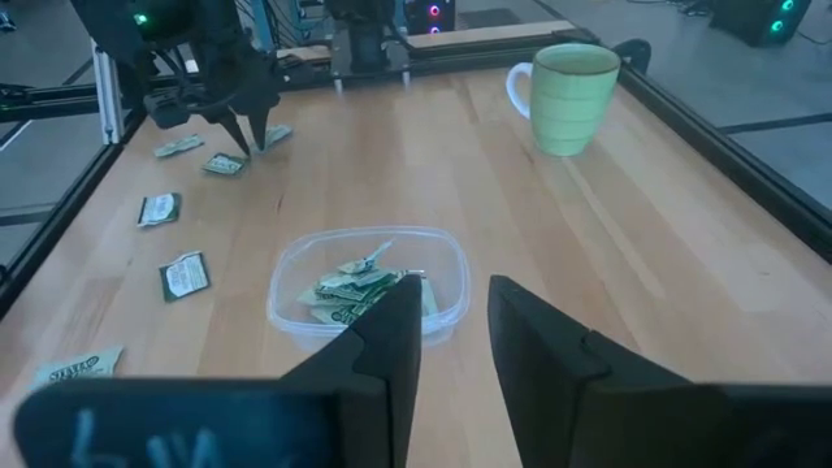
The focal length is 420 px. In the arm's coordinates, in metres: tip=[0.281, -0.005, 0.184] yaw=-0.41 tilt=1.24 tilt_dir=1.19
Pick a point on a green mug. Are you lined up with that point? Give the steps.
Green mug: at (573, 72)
Going straight down, the gripper lands: below the picture
Error right in the picture ≈ 0.143 m
Error up in the picture ≈ 0.358 m
Picture right, in the arm's axes = (cos(yaw), sin(yaw)) = (cos(-0.41), sin(-0.41)) = (0.917, -0.399)
Picture up, in the arm's axes = (-sin(yaw), cos(yaw)) = (0.399, 0.917)
Move = error right × picture right + error up × picture up = 0.143 × (0.917, -0.399) + 0.358 × (0.399, 0.917) = (0.274, 0.271) m
Goal = tip + move = (0.281, -0.005) + (0.274, 0.271) = (0.555, 0.266) m
Distance to move = √(0.274² + 0.271²) = 0.385 m
Lined up (within 0.02 m)? 0.385 ≥ 0.02, so no
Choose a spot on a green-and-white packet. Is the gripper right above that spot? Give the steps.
Green-and-white packet: at (183, 273)
Going straight down, the gripper lands: below the picture
Error right in the picture ≈ -0.237 m
Error up in the picture ≈ 0.201 m
Picture right, in the arm's axes = (cos(yaw), sin(yaw)) = (cos(-0.41), sin(-0.41)) = (0.917, -0.399)
Picture up, in the arm's axes = (-sin(yaw), cos(yaw)) = (0.399, 0.917)
Move = error right × picture right + error up × picture up = -0.237 × (0.917, -0.399) + 0.201 × (0.399, 0.917) = (-0.137, 0.279) m
Goal = tip + move = (0.281, -0.005) + (-0.137, 0.279) = (0.144, 0.274) m
Distance to move = √((-0.137)² + 0.279²) = 0.311 m
Lined up (within 0.02 m)? 0.311 ≥ 0.02, so no
